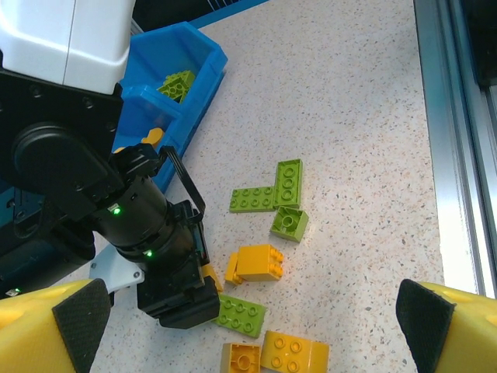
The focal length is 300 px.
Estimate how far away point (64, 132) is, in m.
0.151
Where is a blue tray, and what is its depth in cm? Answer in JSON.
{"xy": [163, 52], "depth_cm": 59.2}
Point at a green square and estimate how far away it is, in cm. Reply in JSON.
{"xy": [290, 221], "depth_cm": 34.7}
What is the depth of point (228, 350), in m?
0.295
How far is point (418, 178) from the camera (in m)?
0.316
